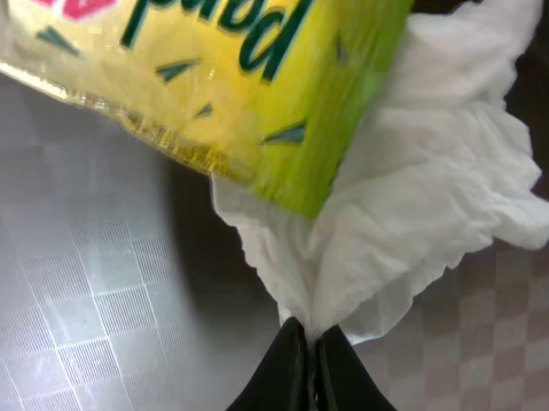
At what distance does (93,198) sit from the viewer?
0.09 m

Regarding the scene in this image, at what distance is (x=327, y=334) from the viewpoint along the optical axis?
3.02 inches

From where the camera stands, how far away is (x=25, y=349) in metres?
0.10

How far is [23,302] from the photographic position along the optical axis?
9.7cm

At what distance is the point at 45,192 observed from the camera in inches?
3.53

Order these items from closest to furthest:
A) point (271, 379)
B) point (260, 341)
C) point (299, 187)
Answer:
point (271, 379) < point (299, 187) < point (260, 341)

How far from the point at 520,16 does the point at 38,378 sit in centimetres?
15.3

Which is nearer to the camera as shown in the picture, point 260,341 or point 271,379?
point 271,379

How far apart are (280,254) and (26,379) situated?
2.96 inches

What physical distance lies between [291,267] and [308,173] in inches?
0.93

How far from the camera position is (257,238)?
0.299 feet

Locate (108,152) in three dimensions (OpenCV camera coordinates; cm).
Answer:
(-3.8, -1.2, 8.9)

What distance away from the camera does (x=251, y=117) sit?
8.0 centimetres

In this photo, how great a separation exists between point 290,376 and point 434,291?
0.217ft

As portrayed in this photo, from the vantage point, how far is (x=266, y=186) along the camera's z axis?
0.09 meters

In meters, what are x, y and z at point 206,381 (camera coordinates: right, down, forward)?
(-0.019, 0.051, 0.110)

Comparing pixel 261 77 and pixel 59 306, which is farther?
pixel 59 306

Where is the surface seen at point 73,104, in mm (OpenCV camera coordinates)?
(-44, -22, 85)

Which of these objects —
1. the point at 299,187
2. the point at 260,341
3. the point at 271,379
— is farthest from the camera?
the point at 260,341

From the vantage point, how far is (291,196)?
0.09m
